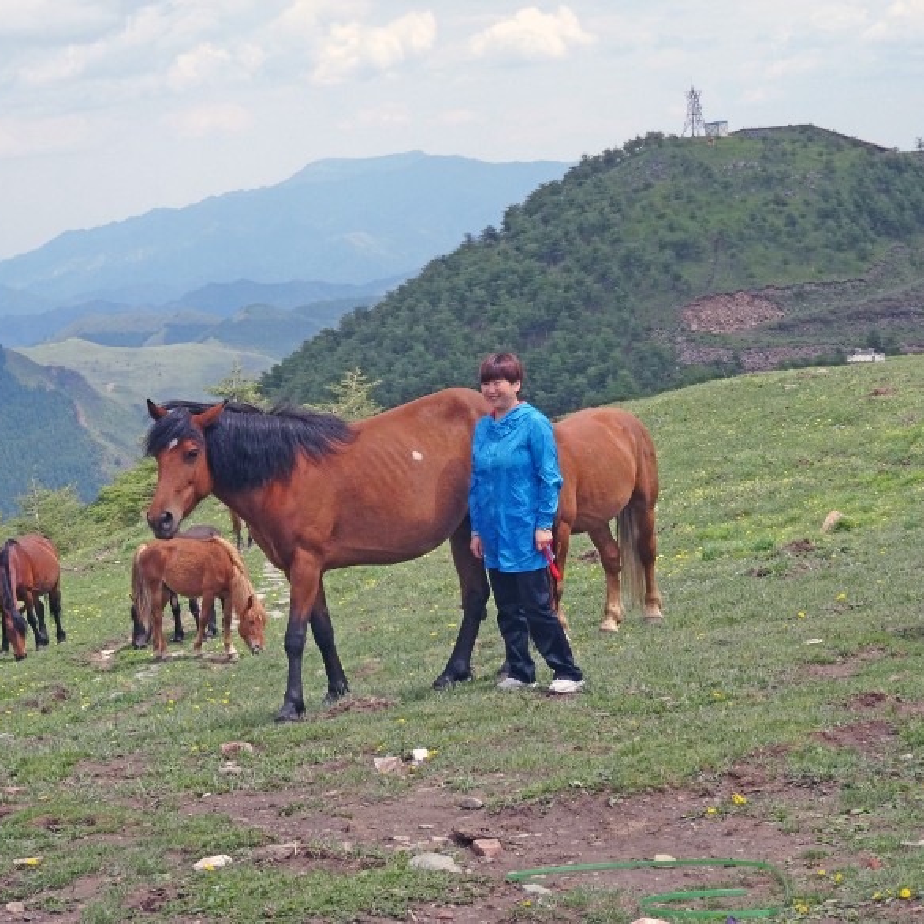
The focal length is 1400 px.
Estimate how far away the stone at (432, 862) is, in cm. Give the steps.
Endpoints: (409, 860), (462, 868)
Actual span ≈ 30.7 cm
Span in pixels = √((462 − 409)² + (868 − 860)²) = 54 px
Distance = focal length × actual span ÷ span in pixels = 1400 × 30.7 ÷ 54 = 795.9 cm
